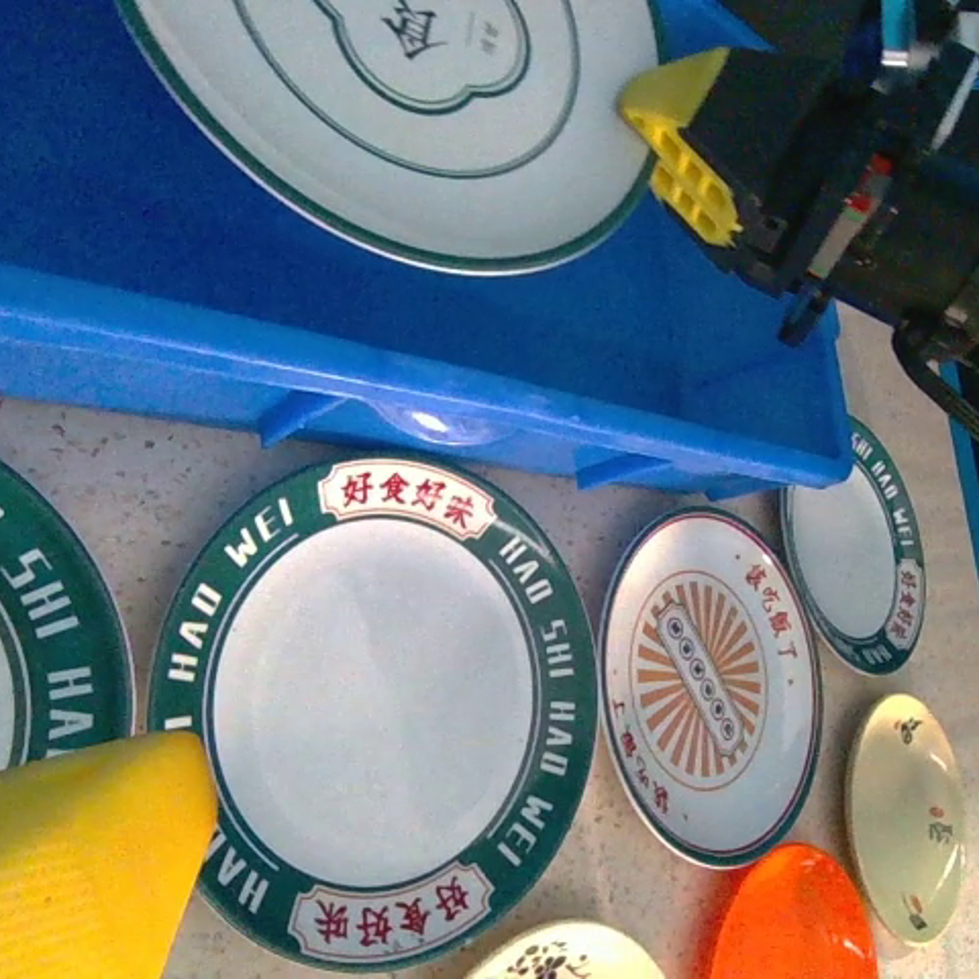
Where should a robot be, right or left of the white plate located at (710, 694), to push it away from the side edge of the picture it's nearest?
Right
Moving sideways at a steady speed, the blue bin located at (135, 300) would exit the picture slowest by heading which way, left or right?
Right
